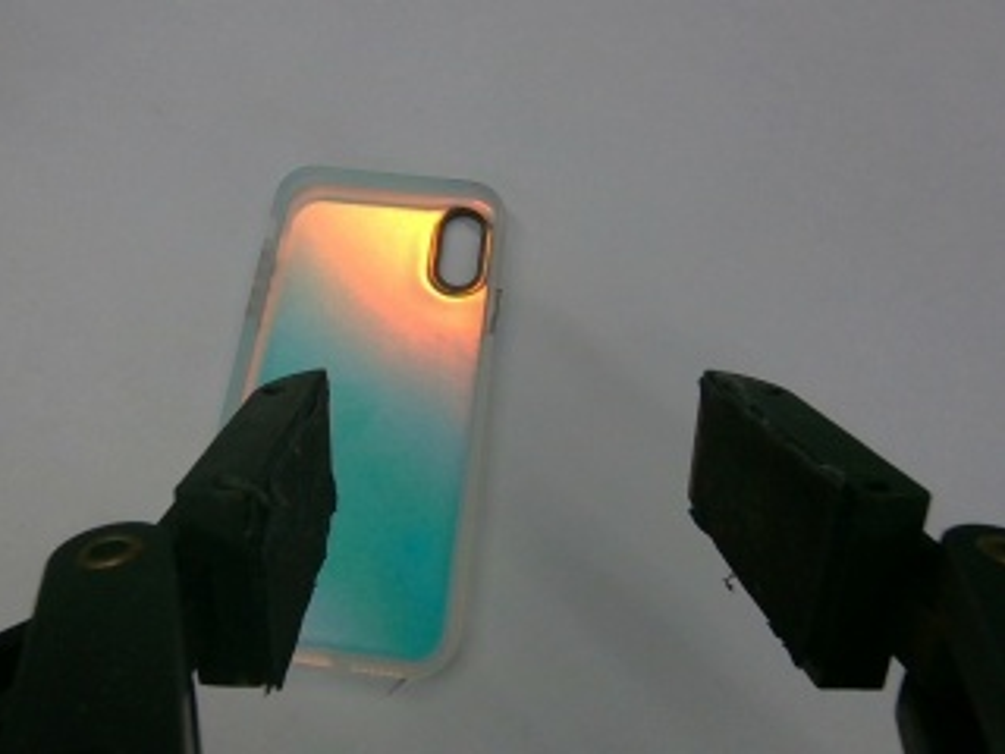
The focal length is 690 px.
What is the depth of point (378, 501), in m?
0.192
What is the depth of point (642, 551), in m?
0.189
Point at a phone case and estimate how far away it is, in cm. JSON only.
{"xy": [359, 312], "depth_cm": 21.1}
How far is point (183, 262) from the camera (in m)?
0.215
